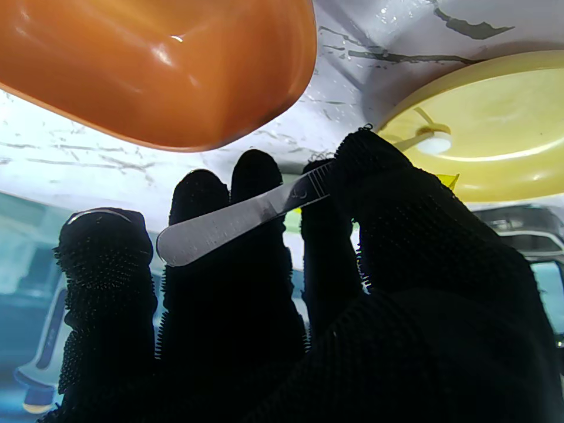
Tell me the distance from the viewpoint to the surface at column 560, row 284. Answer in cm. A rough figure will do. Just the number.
23
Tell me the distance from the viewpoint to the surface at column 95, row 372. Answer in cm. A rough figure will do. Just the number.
8
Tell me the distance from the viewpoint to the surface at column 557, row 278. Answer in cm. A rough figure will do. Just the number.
24
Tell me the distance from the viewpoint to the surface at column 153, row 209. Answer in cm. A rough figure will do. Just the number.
35
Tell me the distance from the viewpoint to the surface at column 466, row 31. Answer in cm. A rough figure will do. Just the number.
10
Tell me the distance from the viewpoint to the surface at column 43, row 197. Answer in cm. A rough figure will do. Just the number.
38
